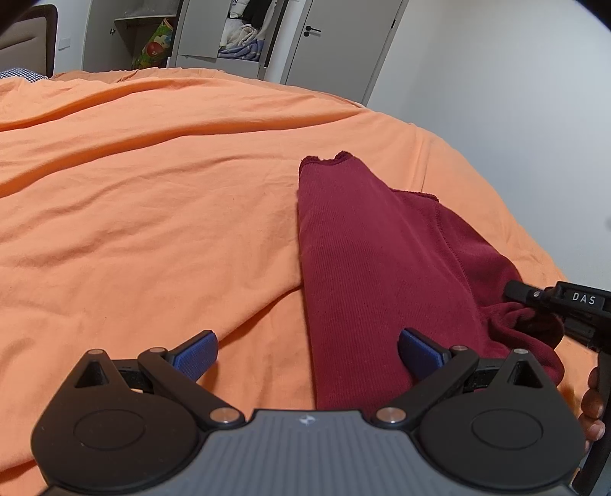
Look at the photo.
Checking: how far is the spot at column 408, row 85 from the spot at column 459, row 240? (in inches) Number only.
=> 116.6
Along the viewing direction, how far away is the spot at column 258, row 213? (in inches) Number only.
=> 9.7
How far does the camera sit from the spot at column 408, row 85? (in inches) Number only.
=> 95.3
